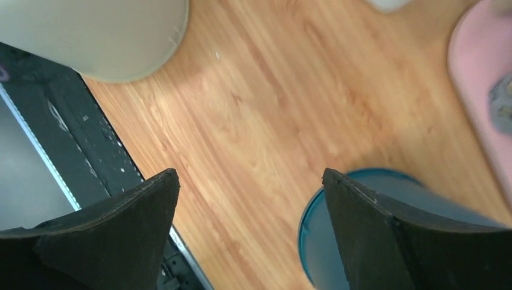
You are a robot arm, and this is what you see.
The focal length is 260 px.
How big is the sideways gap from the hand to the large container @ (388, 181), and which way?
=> Right by 21.0 cm
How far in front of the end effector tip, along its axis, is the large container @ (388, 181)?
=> 12.5 cm
